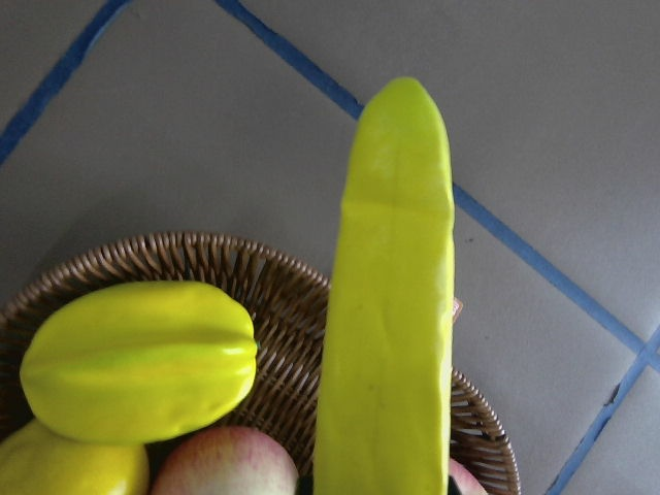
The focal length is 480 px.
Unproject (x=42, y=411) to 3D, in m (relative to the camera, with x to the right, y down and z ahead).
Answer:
(-0.125, 0.072, 0.206)

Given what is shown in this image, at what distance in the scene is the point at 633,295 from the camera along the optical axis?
1.082 ft

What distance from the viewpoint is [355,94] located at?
0.284 meters

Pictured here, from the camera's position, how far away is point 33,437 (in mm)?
212

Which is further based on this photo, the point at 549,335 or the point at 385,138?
the point at 549,335

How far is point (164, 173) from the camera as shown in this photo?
0.268 m

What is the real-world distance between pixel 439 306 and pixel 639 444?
31.6 centimetres

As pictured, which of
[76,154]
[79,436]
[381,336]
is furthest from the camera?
[76,154]

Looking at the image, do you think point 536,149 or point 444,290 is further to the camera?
point 536,149

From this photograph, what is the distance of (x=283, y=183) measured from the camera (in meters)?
0.280

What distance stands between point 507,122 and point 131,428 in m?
0.272

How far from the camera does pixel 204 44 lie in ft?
0.875

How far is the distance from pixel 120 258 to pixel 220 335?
0.198 ft

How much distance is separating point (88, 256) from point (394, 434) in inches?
6.78

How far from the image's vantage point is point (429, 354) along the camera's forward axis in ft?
0.395

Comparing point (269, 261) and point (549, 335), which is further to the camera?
point (549, 335)

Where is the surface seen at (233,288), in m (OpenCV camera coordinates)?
(-0.053, 0.023, 0.257)

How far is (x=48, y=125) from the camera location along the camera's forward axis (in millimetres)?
255

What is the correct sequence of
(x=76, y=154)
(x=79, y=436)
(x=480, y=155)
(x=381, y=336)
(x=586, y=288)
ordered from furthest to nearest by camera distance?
(x=586, y=288) > (x=480, y=155) > (x=76, y=154) > (x=79, y=436) > (x=381, y=336)

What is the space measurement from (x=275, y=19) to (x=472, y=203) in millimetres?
162

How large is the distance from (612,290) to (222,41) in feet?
0.978

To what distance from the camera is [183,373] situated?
0.212m

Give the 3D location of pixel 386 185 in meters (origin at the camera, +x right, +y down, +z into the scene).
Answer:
(0.015, -0.017, 0.133)
